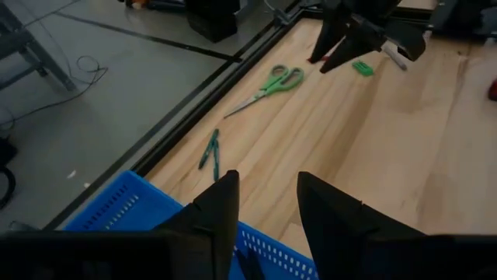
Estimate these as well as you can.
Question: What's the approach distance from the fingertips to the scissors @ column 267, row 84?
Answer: Roughly 43.5 cm.

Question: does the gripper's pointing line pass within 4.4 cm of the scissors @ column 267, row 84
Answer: yes

